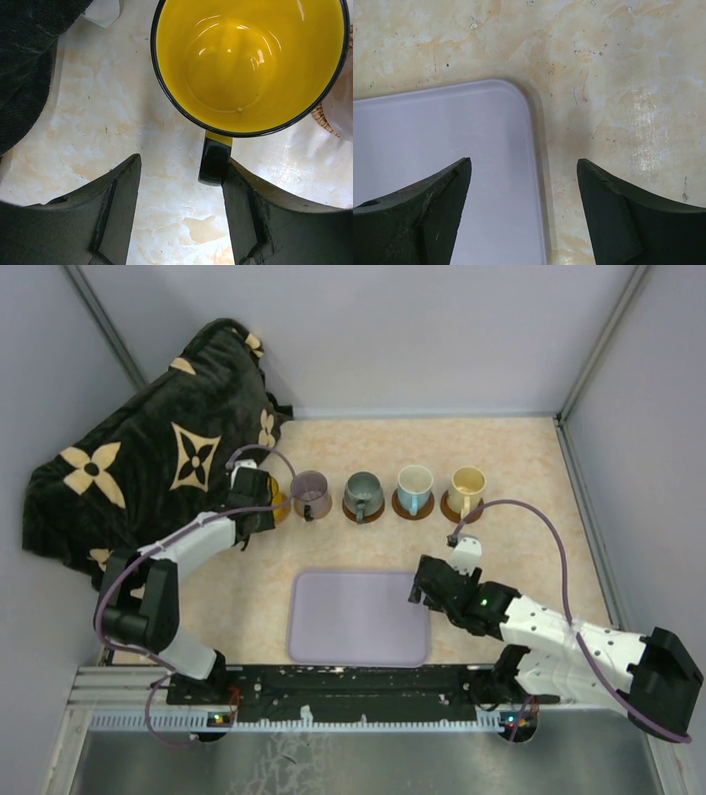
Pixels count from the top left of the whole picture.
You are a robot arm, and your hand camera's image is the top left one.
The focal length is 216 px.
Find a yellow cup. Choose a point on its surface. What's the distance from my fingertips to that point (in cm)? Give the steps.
Where the fingertips would meet: at (180, 160), depth ≈ 14.9 cm
Yellow cup: at (248, 61), depth ≈ 17.4 cm
Ahead = object depth - fingertip depth = 17.4 - 14.9 = 2.5 cm
Right of the fingertips ≈ 5.5 cm
Down from the fingertips ≈ -7.7 cm
Total distance = √(ahead² + right² + down²) = √(2.5² + 5.5² + (-7.7)²) = 9.8 cm
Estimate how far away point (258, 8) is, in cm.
13.8
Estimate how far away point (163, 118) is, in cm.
19.9
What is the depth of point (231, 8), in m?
0.148
